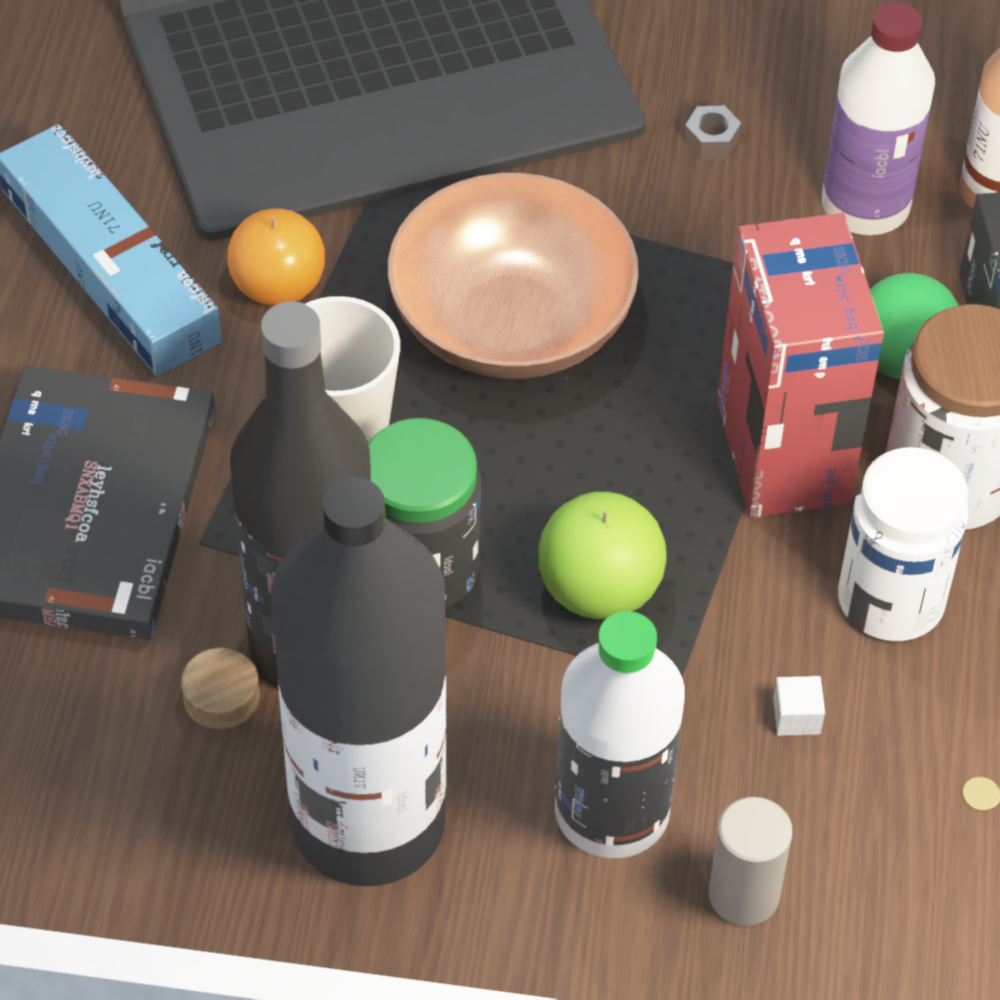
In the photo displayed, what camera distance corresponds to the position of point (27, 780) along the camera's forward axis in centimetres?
169.2

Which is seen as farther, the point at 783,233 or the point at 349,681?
the point at 783,233

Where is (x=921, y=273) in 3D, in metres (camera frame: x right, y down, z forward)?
(0.274, -0.147, 1.919)

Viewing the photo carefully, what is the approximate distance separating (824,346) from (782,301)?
3.6 centimetres

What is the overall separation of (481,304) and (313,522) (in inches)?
13.81

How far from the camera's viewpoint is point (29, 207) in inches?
75.37

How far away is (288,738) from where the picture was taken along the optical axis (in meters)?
1.570

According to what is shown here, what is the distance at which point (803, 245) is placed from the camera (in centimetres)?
170.8

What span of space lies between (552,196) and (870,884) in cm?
50.7

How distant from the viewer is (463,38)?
79.41 inches

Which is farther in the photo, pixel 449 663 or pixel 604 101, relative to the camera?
pixel 604 101

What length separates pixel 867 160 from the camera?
188.0 centimetres

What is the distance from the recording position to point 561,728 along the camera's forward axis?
1.602 m

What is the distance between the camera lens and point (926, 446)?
5.713 feet

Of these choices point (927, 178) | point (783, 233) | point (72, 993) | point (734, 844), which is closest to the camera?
point (72, 993)

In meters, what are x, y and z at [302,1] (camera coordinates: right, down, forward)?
(-0.136, -0.344, 2.036)

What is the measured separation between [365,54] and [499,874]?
0.626 m
